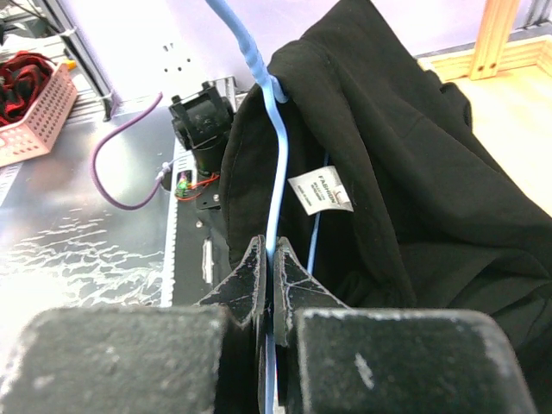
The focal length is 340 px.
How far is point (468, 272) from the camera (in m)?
0.236
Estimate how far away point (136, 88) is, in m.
0.789
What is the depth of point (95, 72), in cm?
73.5
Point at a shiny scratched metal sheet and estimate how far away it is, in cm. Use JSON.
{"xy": [73, 250], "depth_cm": 52.3}
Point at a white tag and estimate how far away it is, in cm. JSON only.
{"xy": [319, 189], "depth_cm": 15.7}
